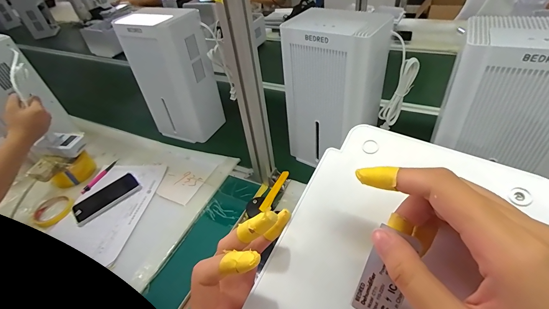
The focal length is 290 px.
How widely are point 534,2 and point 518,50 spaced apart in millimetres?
943

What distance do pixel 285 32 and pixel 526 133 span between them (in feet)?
1.484

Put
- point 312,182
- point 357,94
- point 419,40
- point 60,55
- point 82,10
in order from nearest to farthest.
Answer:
point 312,182
point 357,94
point 419,40
point 60,55
point 82,10

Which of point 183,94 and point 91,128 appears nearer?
point 183,94

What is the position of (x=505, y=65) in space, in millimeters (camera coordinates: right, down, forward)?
(338, -130, 417)

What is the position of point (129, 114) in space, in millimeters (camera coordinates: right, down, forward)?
(-541, -149, 1062)

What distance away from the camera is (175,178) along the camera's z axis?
763mm

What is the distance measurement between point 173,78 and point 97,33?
1.077 metres

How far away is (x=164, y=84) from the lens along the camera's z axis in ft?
2.637

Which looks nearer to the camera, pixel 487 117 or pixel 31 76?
pixel 487 117

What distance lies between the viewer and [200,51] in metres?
0.791

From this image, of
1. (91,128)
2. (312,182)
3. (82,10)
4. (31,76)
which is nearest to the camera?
(312,182)

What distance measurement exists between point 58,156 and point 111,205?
214 millimetres

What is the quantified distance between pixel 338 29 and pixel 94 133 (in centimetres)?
87.5

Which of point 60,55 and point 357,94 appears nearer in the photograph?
point 357,94

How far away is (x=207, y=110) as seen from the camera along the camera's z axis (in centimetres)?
88.3

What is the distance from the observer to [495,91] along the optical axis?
0.446 m

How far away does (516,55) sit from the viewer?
1.324 ft

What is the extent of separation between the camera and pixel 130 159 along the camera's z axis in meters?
0.853

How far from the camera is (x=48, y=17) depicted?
2037 millimetres

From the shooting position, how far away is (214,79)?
2.821ft

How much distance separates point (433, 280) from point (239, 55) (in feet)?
1.486

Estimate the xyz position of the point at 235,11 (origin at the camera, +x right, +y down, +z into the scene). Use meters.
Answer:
(-0.060, -0.224, 0.447)
